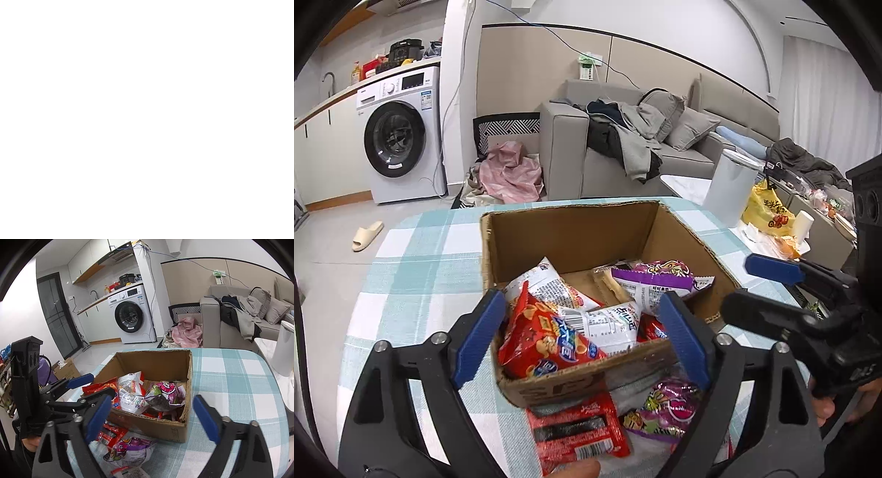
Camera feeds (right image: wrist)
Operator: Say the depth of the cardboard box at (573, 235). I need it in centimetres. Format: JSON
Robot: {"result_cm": 24.2}
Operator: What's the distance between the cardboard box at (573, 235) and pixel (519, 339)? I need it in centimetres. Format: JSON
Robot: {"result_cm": 14.2}
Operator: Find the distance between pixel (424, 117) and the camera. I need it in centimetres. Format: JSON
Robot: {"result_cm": 94.2}
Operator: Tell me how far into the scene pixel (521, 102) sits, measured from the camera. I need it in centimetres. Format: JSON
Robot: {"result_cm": 156.8}
